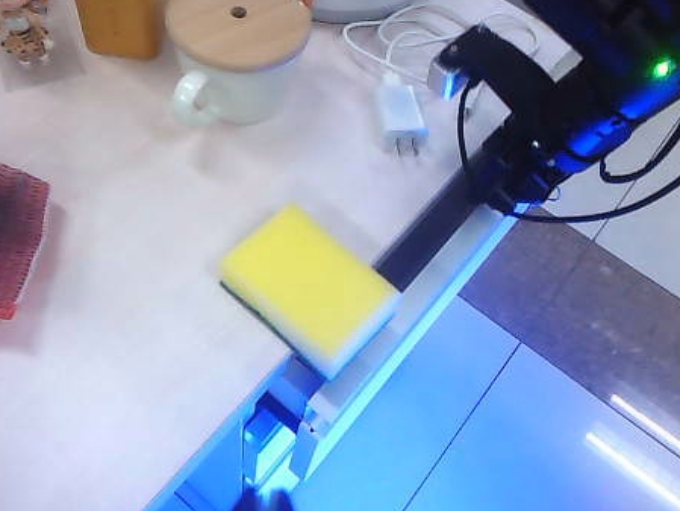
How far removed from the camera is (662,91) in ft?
1.321

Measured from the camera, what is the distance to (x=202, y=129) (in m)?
0.536

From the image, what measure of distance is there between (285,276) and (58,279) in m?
0.153

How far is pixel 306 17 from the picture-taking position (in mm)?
498

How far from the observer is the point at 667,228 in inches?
60.35

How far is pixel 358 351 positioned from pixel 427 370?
2.854ft

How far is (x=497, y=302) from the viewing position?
54.37 inches

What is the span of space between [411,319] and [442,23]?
0.298 metres

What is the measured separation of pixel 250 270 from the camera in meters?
0.445

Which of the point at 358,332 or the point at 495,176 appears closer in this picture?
the point at 358,332

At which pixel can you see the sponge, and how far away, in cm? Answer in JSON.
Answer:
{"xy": [309, 287], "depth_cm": 44.4}

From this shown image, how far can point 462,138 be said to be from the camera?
0.523 metres

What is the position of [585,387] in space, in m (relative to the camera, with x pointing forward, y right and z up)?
(1.309, 0.459, -0.246)

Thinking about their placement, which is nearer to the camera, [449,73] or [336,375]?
[336,375]

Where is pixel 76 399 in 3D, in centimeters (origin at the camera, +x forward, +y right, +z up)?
(42.1, -16.0, -8.7)

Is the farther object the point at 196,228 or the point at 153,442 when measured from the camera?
the point at 196,228

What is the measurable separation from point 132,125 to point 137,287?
0.143 metres

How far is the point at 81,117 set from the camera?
0.528m
